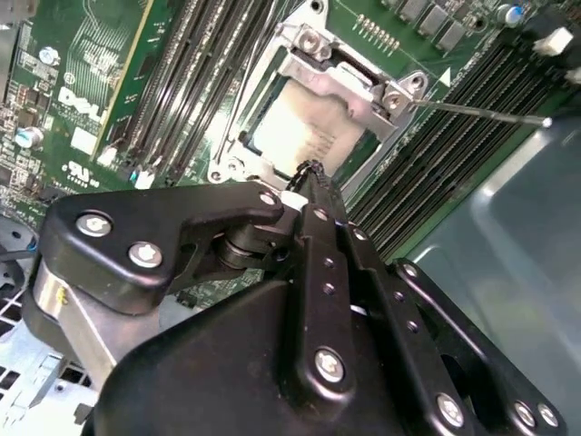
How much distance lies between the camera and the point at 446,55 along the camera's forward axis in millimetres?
159

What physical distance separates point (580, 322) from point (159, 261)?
13.5 centimetres

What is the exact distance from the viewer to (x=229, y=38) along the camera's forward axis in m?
0.16

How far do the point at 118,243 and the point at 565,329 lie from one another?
14.2 centimetres

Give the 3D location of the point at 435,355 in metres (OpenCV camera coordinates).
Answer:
(0.033, 0.032, 0.081)

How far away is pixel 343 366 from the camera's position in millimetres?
66

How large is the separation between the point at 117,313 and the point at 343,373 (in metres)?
0.05

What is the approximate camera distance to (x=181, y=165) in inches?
7.48

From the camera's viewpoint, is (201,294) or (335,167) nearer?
(335,167)

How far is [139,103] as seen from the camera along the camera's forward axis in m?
0.17

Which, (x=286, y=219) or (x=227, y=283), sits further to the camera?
(x=227, y=283)

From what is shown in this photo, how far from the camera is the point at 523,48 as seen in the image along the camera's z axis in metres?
0.14

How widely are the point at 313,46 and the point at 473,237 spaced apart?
0.12 meters

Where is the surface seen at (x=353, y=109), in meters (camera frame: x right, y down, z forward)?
(0.030, -0.049, 0.166)

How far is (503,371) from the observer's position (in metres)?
0.09

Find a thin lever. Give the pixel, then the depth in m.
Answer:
(481, 113), 0.121 m

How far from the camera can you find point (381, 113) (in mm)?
170

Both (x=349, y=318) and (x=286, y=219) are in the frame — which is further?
(x=286, y=219)
